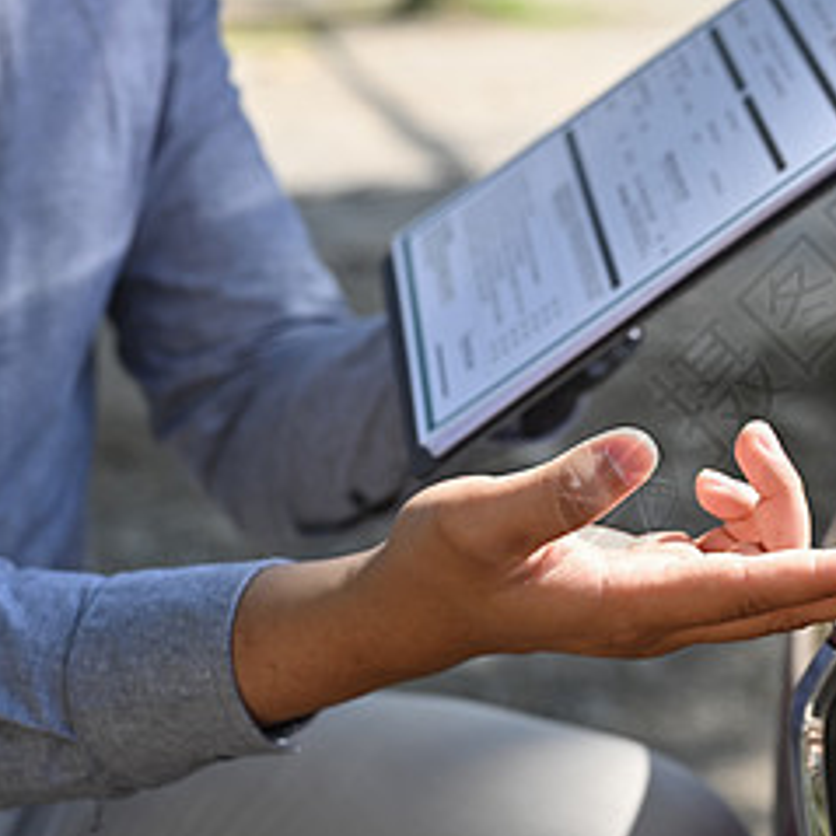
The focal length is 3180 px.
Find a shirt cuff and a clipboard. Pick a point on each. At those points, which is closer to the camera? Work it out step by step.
Shirt cuff: pixel (162, 673), depth ≈ 112.1 cm
Clipboard: pixel (722, 138), depth ≈ 123.5 cm
Compare the depths: 112.1 < 123.5
Closer: shirt cuff
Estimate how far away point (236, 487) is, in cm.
145.4
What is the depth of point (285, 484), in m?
1.427
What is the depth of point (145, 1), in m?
1.407
